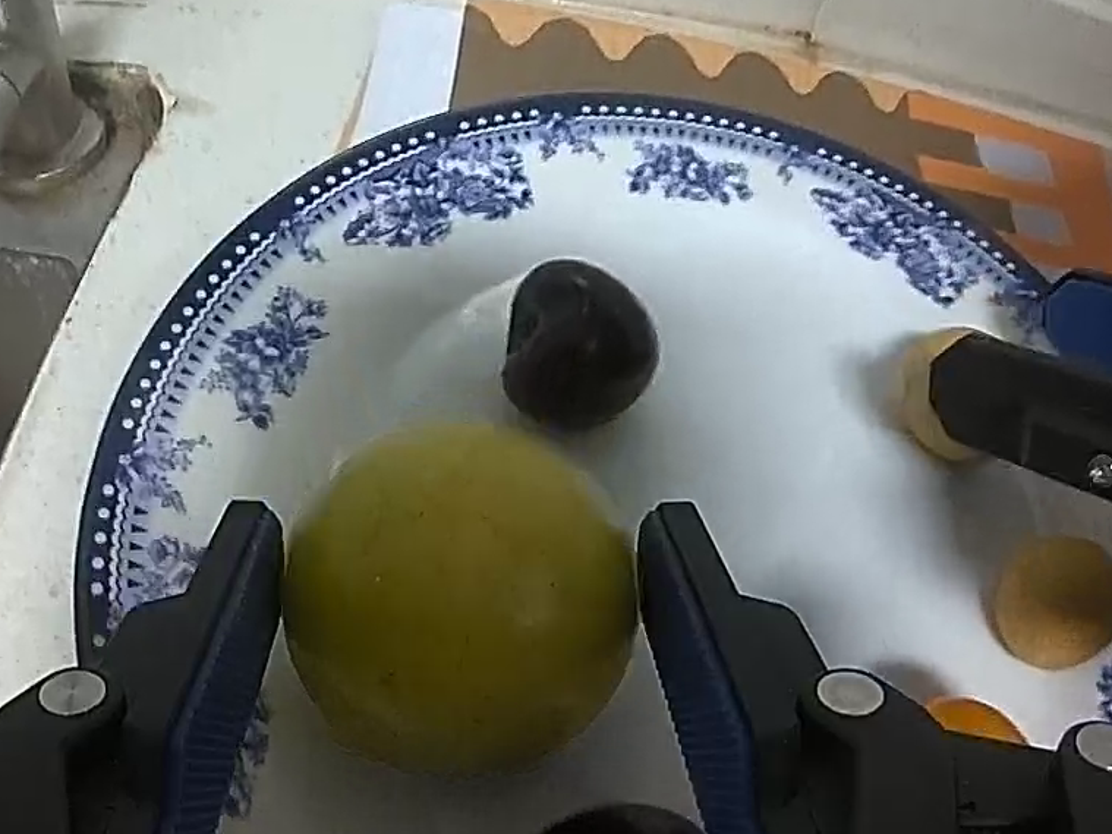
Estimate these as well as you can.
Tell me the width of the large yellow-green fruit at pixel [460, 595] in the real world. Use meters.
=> 0.04 m.
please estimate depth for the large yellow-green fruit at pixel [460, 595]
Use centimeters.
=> 10 cm.
